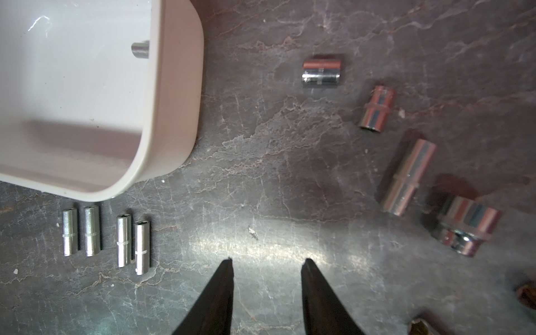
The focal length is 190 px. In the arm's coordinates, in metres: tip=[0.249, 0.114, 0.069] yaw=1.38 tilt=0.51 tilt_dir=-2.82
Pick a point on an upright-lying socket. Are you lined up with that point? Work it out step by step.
Upright-lying socket: at (406, 178)
Going straight down, the gripper lands at: (285, 229)
Gap right in the image ≈ 0.080 m
Gap up in the image ≈ 0.043 m
Image right, in the arm's axes = (cos(yaw), sin(yaw)) = (cos(1.38), sin(1.38)) = (0.190, 0.982)
Image up, in the arm's axes = (-sin(yaw), cos(yaw)) = (-0.982, 0.190)
Move = gap right · image right + gap up · image up = 0.080 · (0.190, 0.982) + 0.043 · (-0.982, 0.190) = (-0.027, 0.087) m
Target = tip + move = (0.249, 0.114) + (-0.027, 0.087) = (0.222, 0.201) m
Distance to move = √((-0.027)² + 0.087²) = 0.091 m
Lined up (within 0.02 m)? 0.091 ≥ 0.02, so no
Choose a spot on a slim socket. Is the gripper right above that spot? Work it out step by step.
Slim socket: at (123, 219)
Going straight down, the gripper lands at: (285, 229)
Gap right in the image ≈ -0.156 m
Gap up in the image ≈ -0.002 m
Image right, in the arm's axes = (cos(yaw), sin(yaw)) = (cos(1.38), sin(1.38)) = (0.190, 0.982)
Image up, in the arm's axes = (-sin(yaw), cos(yaw)) = (-0.982, 0.190)
Move = gap right · image right + gap up · image up = -0.156 · (0.190, 0.982) + (-0.002) · (-0.982, 0.190) = (-0.028, -0.154) m
Target = tip + move = (0.249, 0.114) + (-0.028, -0.154) = (0.221, -0.040) m
Distance to move = √((-0.028)² + (-0.154)²) = 0.157 m
Lined up (within 0.02 m)? 0.157 ≥ 0.02, so no
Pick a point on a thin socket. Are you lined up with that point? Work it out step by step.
Thin socket: at (69, 214)
Going straight down, the gripper lands at: (285, 229)
Gap right in the image ≈ -0.230 m
Gap up in the image ≈ -0.003 m
Image right, in the arm's axes = (cos(yaw), sin(yaw)) = (cos(1.38), sin(1.38)) = (0.190, 0.982)
Image up, in the arm's axes = (-sin(yaw), cos(yaw)) = (-0.982, 0.190)
Move = gap right · image right + gap up · image up = -0.230 · (0.190, 0.982) + (-0.003) · (-0.982, 0.190) = (-0.041, -0.226) m
Target = tip + move = (0.249, 0.114) + (-0.041, -0.226) = (0.208, -0.112) m
Distance to move = √((-0.041)² + (-0.226)²) = 0.230 m
Lined up (within 0.02 m)? 0.230 ≥ 0.02, so no
